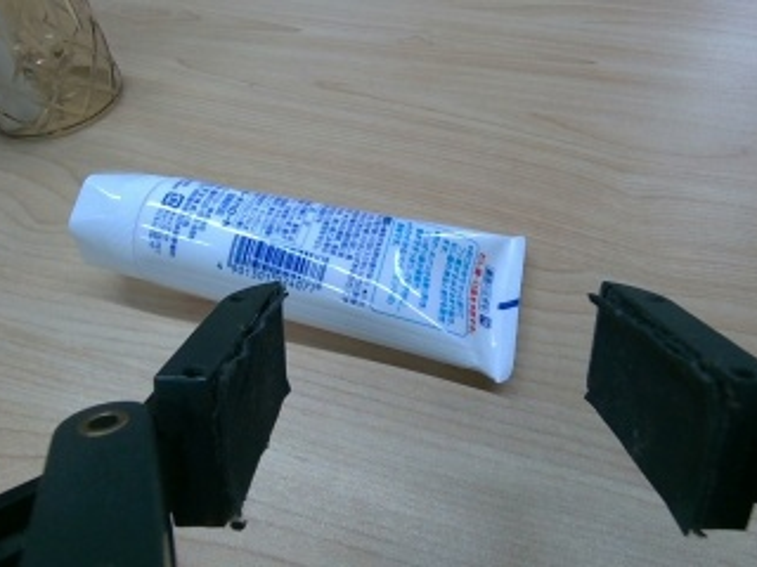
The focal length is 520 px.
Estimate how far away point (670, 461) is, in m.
0.079
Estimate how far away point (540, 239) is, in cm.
20.4
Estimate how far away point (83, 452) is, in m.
0.060
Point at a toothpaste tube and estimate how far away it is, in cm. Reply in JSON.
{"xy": [308, 268], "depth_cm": 16.5}
